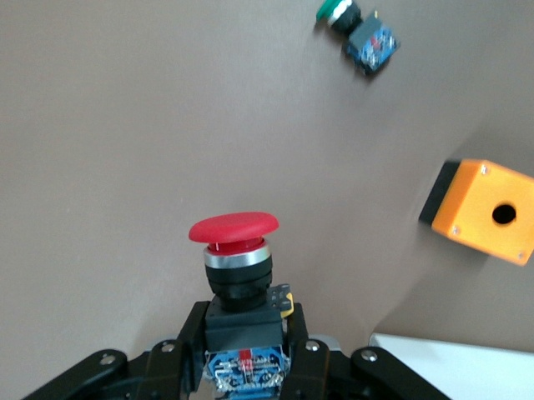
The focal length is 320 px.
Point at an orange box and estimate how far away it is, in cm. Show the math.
Position in the image: (479, 206)
Endpoints: (471, 247), (501, 166)
Apparent size = √((501 - 471)² + (247 - 166)²) = 86 px
Real size ≈ 7.5 cm
Distance from the camera = focal length · real size / apparent size = 320 · 7.5 / 86 = 27.9 cm
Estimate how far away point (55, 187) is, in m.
0.357
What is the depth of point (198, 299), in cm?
37.3
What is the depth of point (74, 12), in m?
0.326
